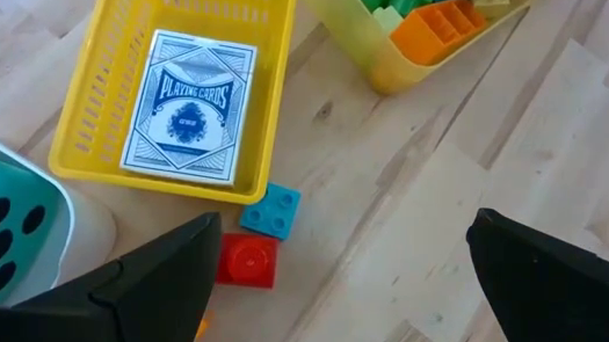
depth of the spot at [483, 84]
I'd say 0.301 m.
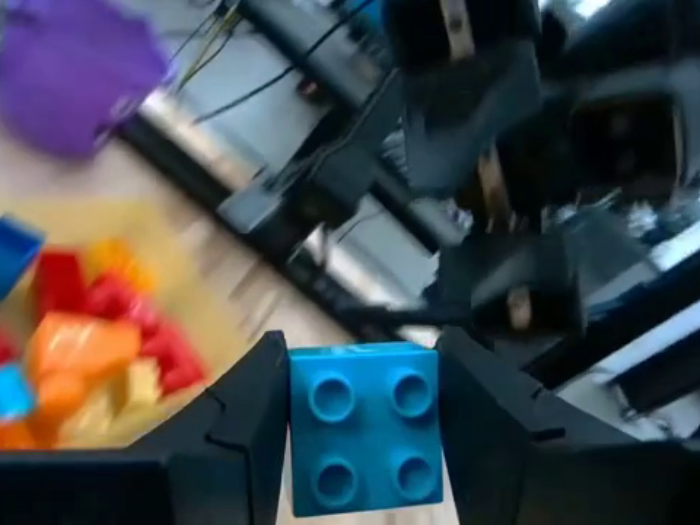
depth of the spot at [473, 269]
I'd say 0.211 m.
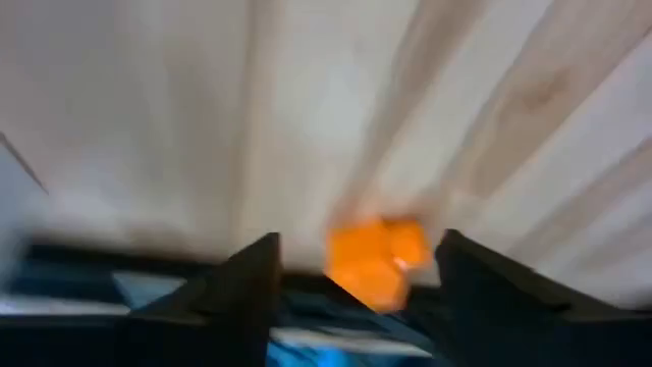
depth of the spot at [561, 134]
I'd say 0.153 m.
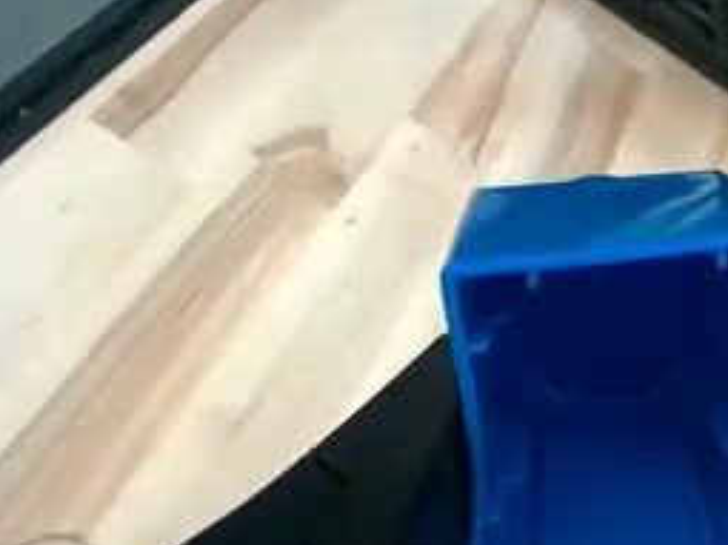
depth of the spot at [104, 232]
I'd say 0.331 m.
